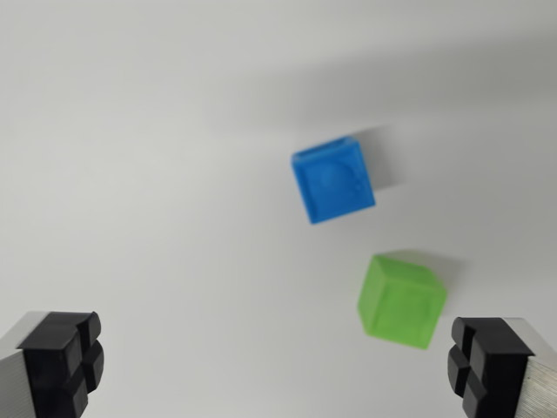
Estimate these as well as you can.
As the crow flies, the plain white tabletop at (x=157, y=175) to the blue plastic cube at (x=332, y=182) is 6 inches.
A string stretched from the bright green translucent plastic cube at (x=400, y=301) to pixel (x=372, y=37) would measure 9 inches.
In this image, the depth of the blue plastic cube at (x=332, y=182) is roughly 14 inches.
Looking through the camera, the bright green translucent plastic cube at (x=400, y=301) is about 15 inches away.
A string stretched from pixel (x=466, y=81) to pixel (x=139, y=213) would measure 12 inches.
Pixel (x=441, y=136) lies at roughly 15 inches from the camera.
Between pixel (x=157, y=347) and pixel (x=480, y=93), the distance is 15 inches.
